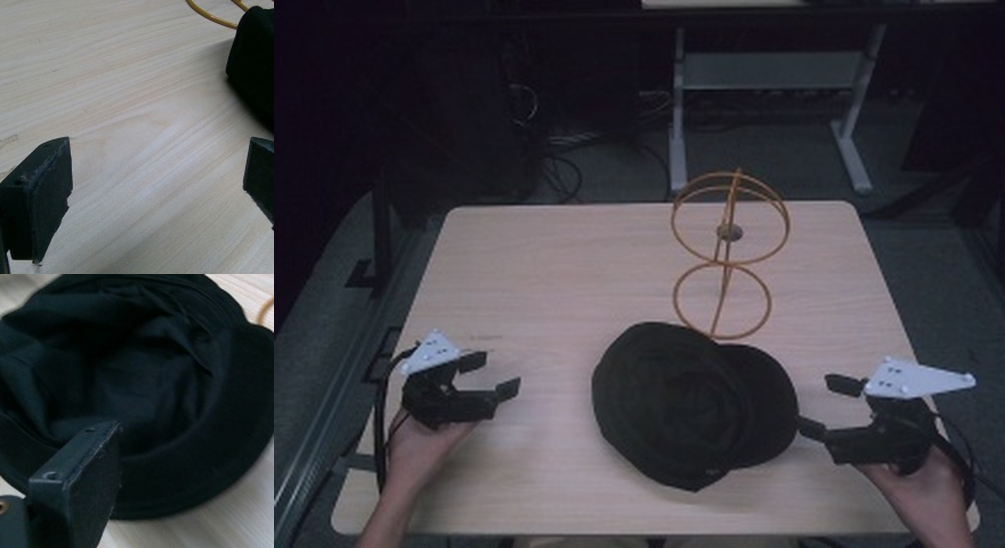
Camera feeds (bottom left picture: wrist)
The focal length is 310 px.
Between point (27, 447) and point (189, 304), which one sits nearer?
point (27, 447)

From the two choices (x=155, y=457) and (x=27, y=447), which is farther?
(x=27, y=447)

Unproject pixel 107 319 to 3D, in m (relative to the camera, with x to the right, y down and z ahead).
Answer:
(-0.022, -0.071, 0.246)

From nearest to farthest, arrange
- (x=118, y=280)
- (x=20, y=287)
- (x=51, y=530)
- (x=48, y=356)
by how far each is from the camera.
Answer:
(x=51, y=530)
(x=48, y=356)
(x=118, y=280)
(x=20, y=287)

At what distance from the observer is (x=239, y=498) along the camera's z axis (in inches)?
7.44

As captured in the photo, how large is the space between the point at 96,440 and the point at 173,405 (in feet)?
0.398

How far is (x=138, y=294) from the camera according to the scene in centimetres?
27.7

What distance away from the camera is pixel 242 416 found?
0.154m

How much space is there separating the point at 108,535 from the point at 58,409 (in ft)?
0.279

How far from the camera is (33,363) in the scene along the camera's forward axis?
7.94 inches

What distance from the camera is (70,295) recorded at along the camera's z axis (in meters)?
0.238

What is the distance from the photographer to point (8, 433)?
19.6 cm

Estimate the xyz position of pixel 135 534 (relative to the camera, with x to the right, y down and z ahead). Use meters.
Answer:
(0.000, 0.076, 0.190)

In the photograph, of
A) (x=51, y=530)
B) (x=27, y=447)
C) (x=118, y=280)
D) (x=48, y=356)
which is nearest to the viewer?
(x=51, y=530)

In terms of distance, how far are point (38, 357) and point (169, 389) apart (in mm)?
85

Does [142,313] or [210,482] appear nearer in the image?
[210,482]

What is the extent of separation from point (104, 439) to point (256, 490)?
140mm

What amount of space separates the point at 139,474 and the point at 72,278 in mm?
212

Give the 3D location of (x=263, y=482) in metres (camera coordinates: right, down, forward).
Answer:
(0.084, 0.048, 0.192)

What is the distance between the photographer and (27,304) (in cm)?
22.6

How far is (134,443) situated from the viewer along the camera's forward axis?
186 millimetres

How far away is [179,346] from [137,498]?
140 millimetres

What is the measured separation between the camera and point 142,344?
263 millimetres
